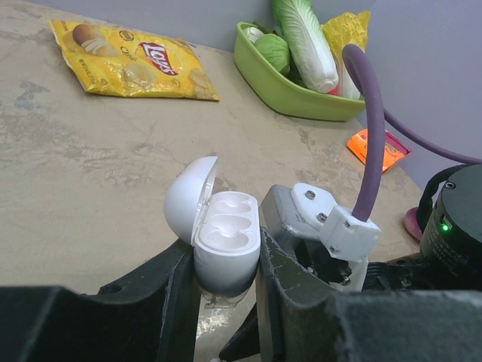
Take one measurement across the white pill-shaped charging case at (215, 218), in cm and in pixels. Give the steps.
True size ≈ 5.2 cm
Opposite edges: (188, 165), (250, 285)
Size in the image = √((250 - 188)² + (285 - 165)²) = 135 px
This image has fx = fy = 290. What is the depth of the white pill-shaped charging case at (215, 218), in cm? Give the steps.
Distance from the camera = focal length × true size / size in the image = 290 × 5.2 / 135 = 11.2 cm
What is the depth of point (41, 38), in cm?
44.5
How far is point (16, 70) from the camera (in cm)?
37.9
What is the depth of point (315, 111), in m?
0.65
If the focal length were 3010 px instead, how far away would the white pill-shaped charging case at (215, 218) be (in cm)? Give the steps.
Distance from the camera = focal length × true size / size in the image = 3010 × 5.2 / 135 = 115.9 cm
